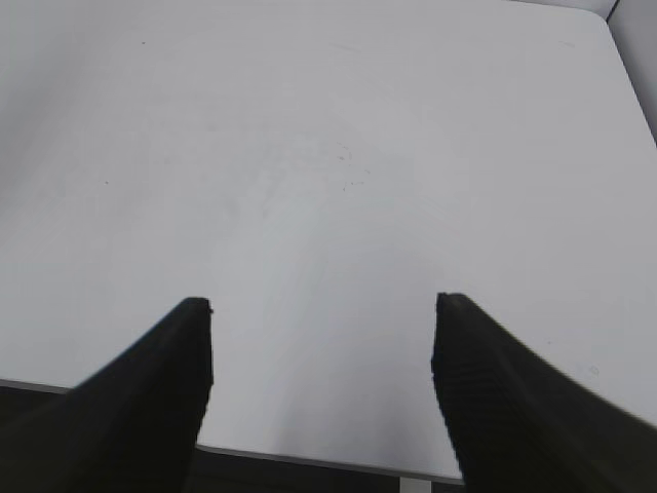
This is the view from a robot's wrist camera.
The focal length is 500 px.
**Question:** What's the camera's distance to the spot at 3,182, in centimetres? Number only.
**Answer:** 44

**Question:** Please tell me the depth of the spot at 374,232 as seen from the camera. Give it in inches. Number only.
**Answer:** 17

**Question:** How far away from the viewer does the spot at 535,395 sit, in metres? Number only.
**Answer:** 0.08

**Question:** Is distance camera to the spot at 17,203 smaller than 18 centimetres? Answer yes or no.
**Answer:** No

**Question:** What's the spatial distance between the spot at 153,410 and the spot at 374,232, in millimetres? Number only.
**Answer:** 352

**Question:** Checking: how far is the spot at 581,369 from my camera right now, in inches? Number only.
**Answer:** 14

